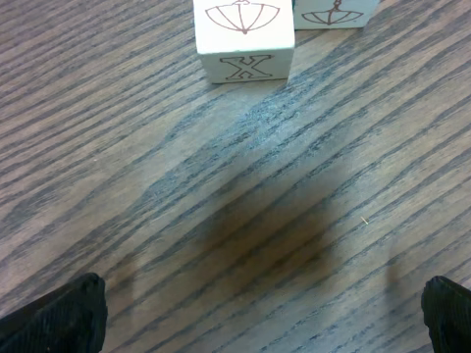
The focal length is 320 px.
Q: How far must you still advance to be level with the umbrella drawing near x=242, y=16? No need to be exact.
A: 3 centimeters.
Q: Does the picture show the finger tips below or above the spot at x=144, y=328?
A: The finger tips appear above the spot at x=144, y=328 in the picture.
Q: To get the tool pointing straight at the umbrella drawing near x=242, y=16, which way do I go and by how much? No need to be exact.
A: Left: 1 centimeter and up: 7 centimeters.
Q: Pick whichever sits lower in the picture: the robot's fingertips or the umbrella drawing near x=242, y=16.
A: In the picture, the robot's fingertips appear lower than the umbrella drawing near x=242, y=16.
